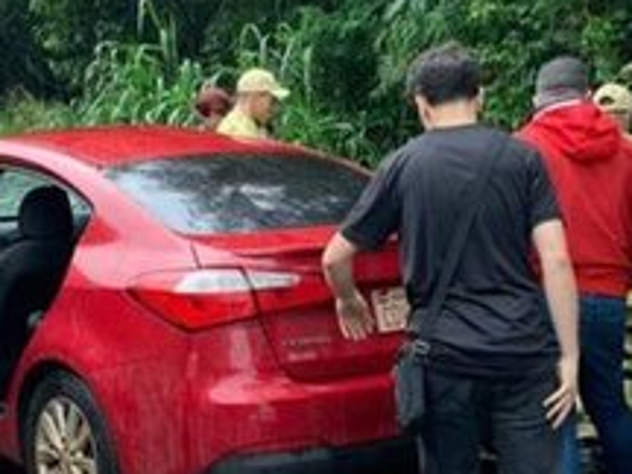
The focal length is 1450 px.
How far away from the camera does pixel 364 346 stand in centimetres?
467

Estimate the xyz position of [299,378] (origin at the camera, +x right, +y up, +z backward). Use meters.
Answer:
(-0.05, -0.44, -4.54)

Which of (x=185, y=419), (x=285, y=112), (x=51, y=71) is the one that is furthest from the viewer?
(x=51, y=71)

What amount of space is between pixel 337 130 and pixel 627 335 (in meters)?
5.98

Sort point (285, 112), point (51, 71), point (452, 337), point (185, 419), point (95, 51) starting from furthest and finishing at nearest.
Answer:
1. point (51, 71)
2. point (95, 51)
3. point (285, 112)
4. point (185, 419)
5. point (452, 337)

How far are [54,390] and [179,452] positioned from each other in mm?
735

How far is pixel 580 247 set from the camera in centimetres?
477

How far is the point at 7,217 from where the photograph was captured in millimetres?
6055

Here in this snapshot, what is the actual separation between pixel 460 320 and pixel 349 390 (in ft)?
2.87

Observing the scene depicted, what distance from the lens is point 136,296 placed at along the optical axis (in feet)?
15.3

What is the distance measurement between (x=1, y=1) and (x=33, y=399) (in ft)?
45.9

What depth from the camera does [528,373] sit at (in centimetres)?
380

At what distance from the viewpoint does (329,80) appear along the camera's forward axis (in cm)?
1186

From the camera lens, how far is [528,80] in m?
8.53

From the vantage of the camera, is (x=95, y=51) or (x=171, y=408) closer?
(x=171, y=408)

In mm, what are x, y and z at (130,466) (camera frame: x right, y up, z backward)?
(-606, -749, -4692)

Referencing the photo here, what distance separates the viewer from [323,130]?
1112cm

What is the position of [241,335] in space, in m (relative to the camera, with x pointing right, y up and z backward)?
(-0.23, -0.30, -4.48)

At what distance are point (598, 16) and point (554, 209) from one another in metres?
4.54

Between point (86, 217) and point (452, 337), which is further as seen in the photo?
point (86, 217)

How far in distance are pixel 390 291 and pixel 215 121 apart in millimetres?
3813

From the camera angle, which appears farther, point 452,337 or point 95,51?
point 95,51

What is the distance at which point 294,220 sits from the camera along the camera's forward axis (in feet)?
16.1
